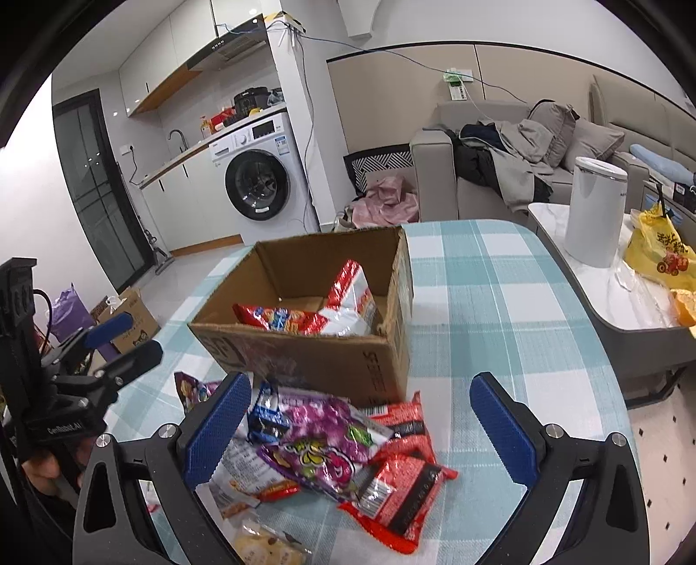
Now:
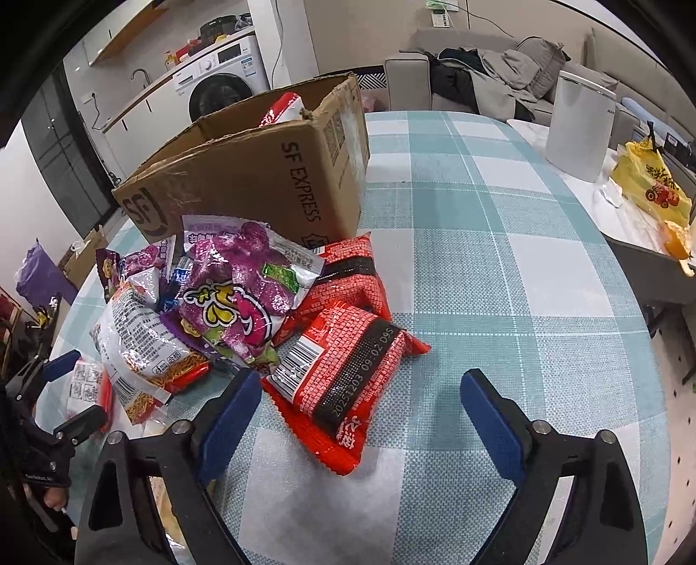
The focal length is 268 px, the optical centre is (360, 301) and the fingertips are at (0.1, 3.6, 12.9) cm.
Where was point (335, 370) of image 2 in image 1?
[402, 499]
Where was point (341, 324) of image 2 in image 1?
[403, 471]
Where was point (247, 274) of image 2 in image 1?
[338, 439]
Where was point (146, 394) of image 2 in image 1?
[242, 502]
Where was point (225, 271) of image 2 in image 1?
[319, 434]
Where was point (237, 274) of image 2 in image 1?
[331, 439]
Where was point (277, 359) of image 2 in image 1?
[357, 489]
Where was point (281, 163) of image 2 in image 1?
[361, 361]
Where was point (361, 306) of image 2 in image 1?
[414, 455]
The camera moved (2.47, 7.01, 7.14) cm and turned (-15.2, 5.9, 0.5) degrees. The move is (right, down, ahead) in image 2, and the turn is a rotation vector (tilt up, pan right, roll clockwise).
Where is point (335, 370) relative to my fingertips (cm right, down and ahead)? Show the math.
In image 1: (402, 499)
Lens distortion: too large to triangulate
Estimated depth ≈ 12.4 cm
Right of the camera = (x - centre x) × depth / focal length = (335 - 360) × 12.4 / 268 = -1.2 cm
Down from the camera = (y - centre y) × depth / focal length = (370 - 301) × 12.4 / 268 = 3.2 cm
From the fingertips = (right, down, depth) - fingertips = (-1.2, 3.2, 12.4) - (0.1, 3.6, 12.9) = (-1.3, -0.4, -0.5) cm
Between the fingers? yes
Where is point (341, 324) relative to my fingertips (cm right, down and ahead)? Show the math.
In image 1: (403, 471)
Lens distortion: too large to triangulate
Estimated depth ≈ 13.7 cm
Right of the camera = (x - centre x) × depth / focal length = (341 - 360) × 13.7 / 268 = -1.0 cm
Down from the camera = (y - centre y) × depth / focal length = (324 - 301) × 13.7 / 268 = 1.2 cm
From the fingertips = (right, down, depth) - fingertips = (-1.0, 1.2, 13.7) - (0.1, 3.6, 12.9) = (-1.1, -2.4, 0.8) cm
Between the fingers? no
